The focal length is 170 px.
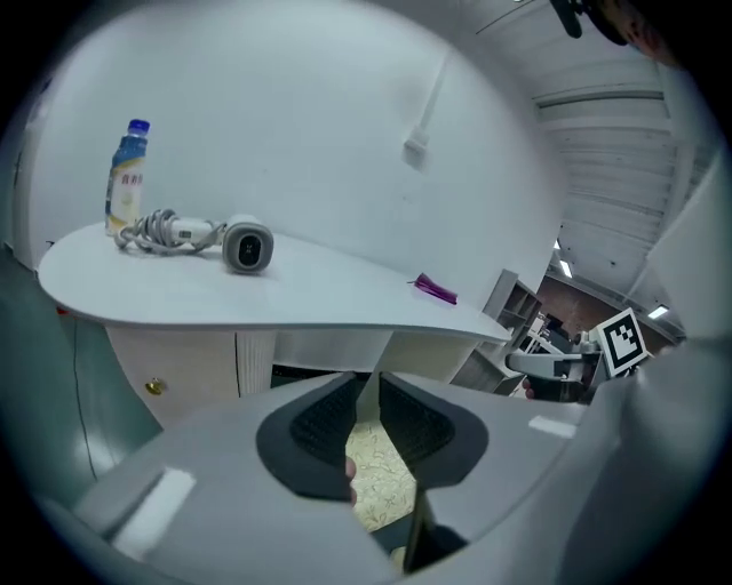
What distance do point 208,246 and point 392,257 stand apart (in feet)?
2.31

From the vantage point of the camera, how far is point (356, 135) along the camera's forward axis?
1.797 ft

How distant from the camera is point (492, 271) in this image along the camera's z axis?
106.5 cm

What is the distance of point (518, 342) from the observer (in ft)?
4.78

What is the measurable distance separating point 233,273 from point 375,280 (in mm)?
328

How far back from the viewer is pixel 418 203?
0.73 metres

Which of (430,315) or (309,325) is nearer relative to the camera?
(309,325)

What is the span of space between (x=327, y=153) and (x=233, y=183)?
37.2 cm

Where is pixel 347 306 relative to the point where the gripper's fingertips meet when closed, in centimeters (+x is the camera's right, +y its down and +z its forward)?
(-3.4, -2.9, 13.3)

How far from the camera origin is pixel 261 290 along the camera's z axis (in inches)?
7.55

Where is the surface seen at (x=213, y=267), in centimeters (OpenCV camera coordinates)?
(-20.6, -2.9, 18.8)

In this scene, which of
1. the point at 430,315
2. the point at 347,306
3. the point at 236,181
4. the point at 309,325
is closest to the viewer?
the point at 309,325

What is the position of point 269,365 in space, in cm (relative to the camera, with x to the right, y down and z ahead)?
(-22.7, 17.9, 35.9)

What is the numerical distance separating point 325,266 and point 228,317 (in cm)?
28.1

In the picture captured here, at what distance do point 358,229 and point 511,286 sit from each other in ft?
3.73

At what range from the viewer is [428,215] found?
2.524 ft

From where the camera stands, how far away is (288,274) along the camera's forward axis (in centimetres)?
27.1

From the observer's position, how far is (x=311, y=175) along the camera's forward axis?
1.871 ft

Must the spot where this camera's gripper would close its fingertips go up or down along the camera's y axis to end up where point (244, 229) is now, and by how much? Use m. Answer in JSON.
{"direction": "up", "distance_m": 0.130}

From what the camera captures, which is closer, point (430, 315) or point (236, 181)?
point (430, 315)

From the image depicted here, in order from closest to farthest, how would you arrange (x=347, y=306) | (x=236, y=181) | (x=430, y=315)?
(x=347, y=306) → (x=430, y=315) → (x=236, y=181)

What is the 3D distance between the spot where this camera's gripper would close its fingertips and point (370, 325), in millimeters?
112

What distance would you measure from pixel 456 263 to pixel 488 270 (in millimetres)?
342

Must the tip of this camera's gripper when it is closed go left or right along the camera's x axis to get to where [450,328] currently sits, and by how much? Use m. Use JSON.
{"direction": "right", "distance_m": 0.157}

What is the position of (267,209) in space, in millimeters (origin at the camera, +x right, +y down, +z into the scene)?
(-374, -305, 571)

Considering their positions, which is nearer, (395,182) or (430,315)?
(430,315)

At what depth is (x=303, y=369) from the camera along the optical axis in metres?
0.88
